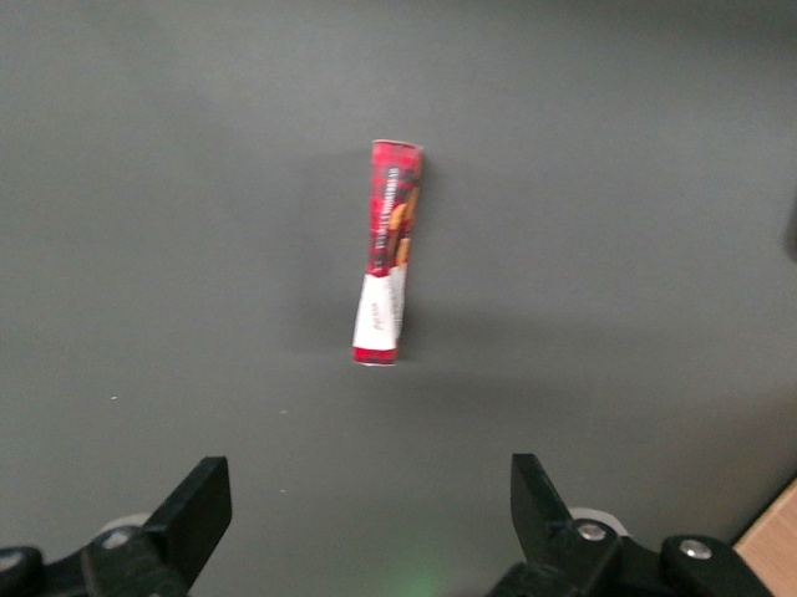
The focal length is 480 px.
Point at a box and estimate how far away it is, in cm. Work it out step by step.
Pixel: (387, 250)
Endpoints: (376, 365), (398, 142)
Size in pixels = sqrt((398 - 376)**2 + (365 - 142)**2) = 224 px
Physical size ~ 20.8 cm
Depth = focal length * physical size / size in pixels = 480 * 20.8 / 224 = 44.6 cm
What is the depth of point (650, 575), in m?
0.097
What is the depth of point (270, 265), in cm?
55.6
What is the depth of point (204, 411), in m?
0.602
